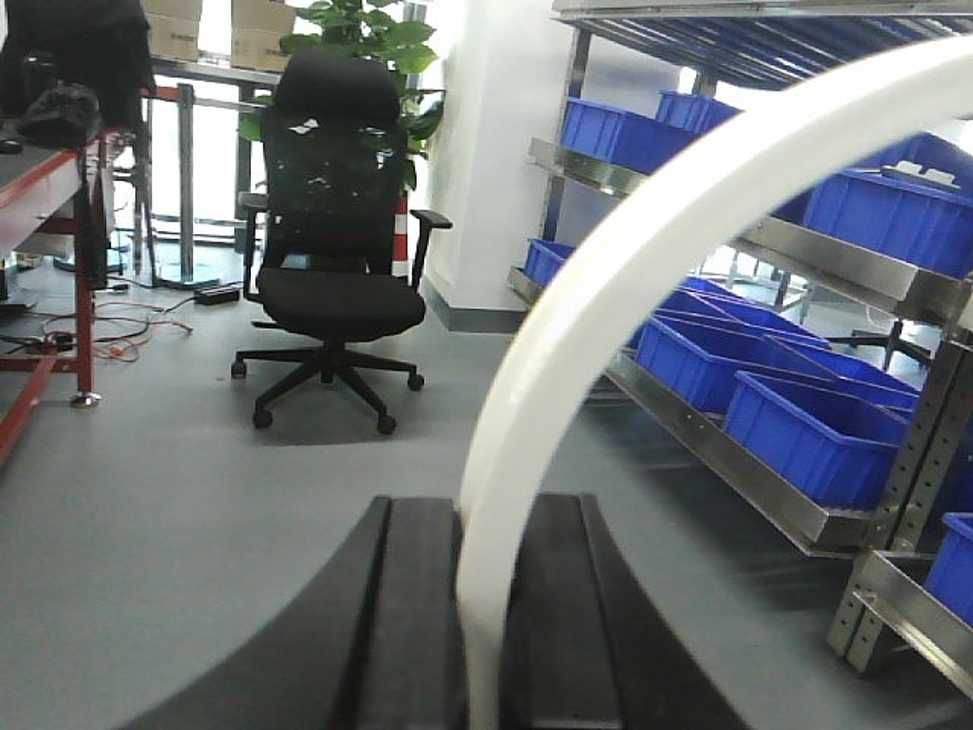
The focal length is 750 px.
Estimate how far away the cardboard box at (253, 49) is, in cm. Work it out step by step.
Physical size: about 19.4 cm
Edges: (233, 47), (283, 53)
Apparent size = sqrt((283 - 233)^2 + (53 - 47)^2) = 50 px
Distance from the camera = focal length * physical size / apparent size = 750 * 19.4 / 50 = 291.0 cm
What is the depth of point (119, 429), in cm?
209.9
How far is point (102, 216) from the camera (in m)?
2.11
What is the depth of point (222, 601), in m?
1.56
